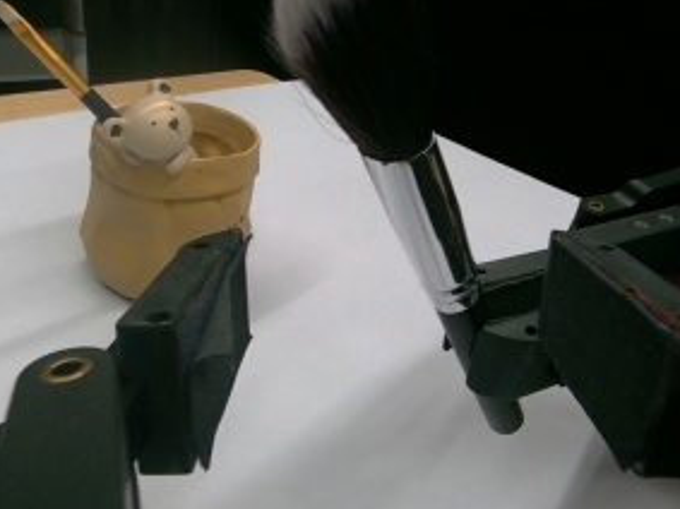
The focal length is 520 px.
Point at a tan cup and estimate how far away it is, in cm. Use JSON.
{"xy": [152, 212], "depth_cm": 22.9}
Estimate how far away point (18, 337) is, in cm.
22.4
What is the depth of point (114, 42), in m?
1.701
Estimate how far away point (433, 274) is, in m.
0.108
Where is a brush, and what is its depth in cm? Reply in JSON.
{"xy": [22, 30], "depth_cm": 20.3}
